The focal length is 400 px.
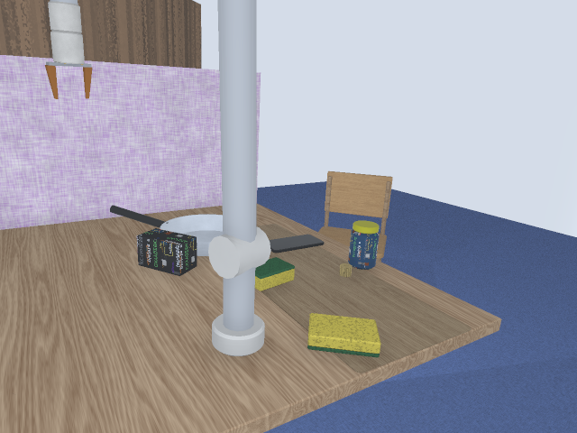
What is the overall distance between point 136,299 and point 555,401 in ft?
6.781

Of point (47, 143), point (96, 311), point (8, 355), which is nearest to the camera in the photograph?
point (8, 355)

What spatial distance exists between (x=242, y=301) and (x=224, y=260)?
0.073 m

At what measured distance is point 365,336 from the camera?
2.073 ft

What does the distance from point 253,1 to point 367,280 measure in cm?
60.5

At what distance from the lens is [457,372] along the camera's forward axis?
6.918ft

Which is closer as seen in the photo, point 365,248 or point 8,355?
point 8,355

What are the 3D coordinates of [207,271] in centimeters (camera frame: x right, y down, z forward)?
(-18.1, 12.5, 88.7)

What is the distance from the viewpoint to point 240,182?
545 millimetres

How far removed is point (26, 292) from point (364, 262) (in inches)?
28.05

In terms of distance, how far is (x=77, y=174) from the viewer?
3.756ft

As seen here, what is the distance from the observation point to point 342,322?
666 millimetres

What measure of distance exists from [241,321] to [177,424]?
0.172 metres

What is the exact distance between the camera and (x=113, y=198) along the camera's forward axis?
1.221m

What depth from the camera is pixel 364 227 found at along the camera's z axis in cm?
91.8

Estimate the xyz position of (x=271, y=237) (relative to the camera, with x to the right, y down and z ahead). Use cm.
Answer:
(-4.7, 6.0, 112.7)

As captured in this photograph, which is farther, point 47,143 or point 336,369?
point 47,143

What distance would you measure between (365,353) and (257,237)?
244mm

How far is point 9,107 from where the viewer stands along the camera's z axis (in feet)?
3.316

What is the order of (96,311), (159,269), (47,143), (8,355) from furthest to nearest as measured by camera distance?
(47,143)
(159,269)
(96,311)
(8,355)

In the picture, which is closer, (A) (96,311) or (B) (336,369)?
(B) (336,369)

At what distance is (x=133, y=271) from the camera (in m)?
0.863

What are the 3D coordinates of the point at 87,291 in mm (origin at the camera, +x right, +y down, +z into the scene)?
(-398, 149, 762)
